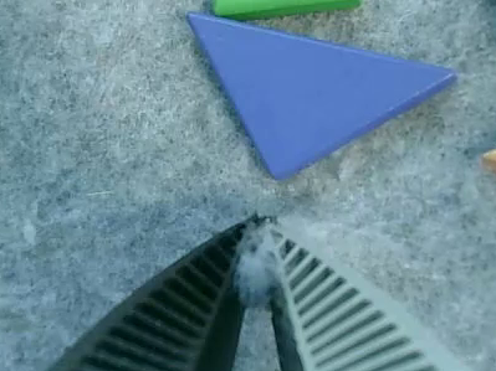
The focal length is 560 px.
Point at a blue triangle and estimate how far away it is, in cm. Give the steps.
Pixel: (306, 96)
Edge pixels: (293, 174), (323, 40)
Size in the image = sqrt((323 - 293)^2 + (174 - 40)^2) = 137 px
Actual size ≈ 3.1 cm
Distance from the camera = focal length * actual size / size in the image = 560 * 3.1 / 137 = 12.7 cm
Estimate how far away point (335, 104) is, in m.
0.125
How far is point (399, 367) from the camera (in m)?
0.082
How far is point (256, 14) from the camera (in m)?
0.133
